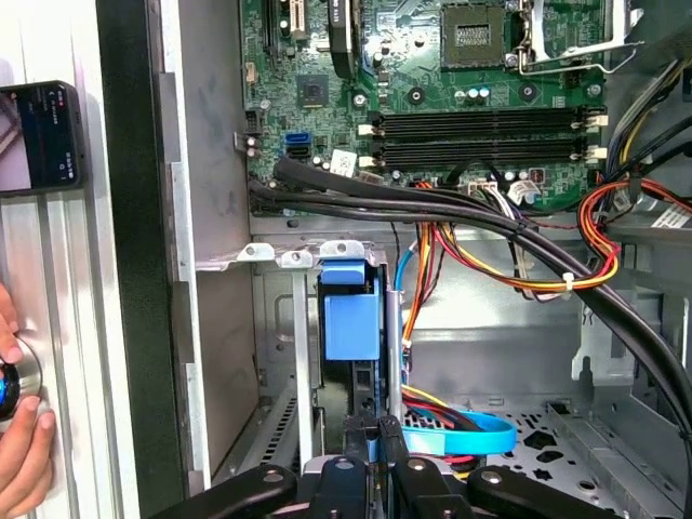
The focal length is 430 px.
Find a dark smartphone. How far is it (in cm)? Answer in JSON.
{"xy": [41, 140], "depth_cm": 32.0}
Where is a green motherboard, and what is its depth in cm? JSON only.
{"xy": [422, 69], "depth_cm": 29.1}
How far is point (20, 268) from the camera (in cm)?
34.7
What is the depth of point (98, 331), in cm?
34.8
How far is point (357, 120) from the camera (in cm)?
29.7
